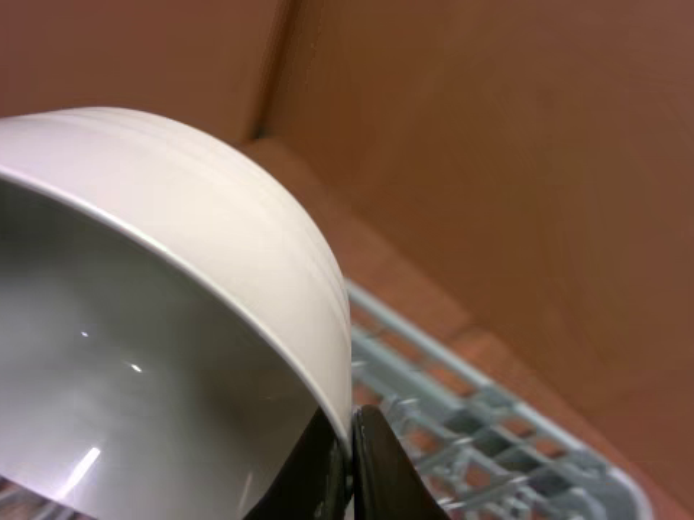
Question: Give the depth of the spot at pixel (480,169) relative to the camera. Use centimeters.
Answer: Approximately 48.6 cm.

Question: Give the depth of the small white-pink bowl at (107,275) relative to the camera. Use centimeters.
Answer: Approximately 13.9 cm.

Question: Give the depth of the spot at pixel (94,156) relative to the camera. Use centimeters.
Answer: Approximately 7.1 cm.

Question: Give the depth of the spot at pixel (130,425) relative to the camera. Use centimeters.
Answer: Approximately 14.3 cm.

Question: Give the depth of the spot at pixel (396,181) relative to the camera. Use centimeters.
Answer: Approximately 55.9 cm.

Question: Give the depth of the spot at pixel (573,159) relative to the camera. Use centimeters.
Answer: Approximately 42.6 cm.

